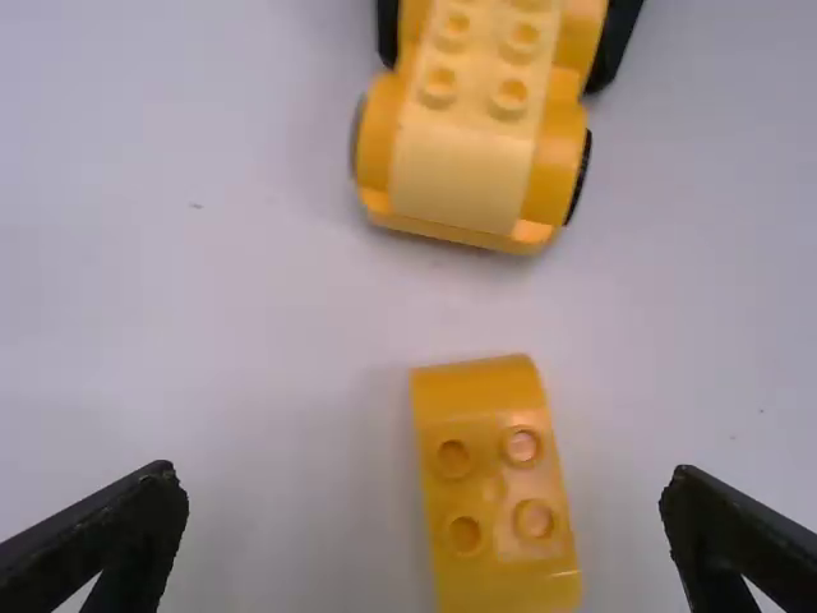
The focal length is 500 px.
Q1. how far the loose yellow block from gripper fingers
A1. 2.2 centimeters.

